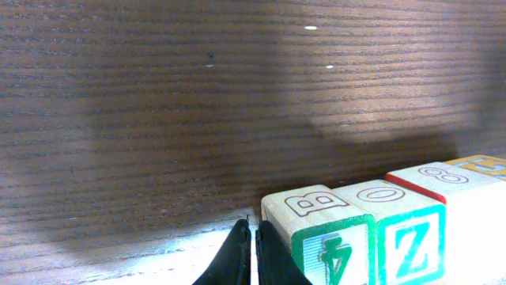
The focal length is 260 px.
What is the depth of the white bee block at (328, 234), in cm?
8.5
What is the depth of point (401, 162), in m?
0.13
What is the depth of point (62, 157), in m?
0.09
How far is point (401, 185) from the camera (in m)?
0.11
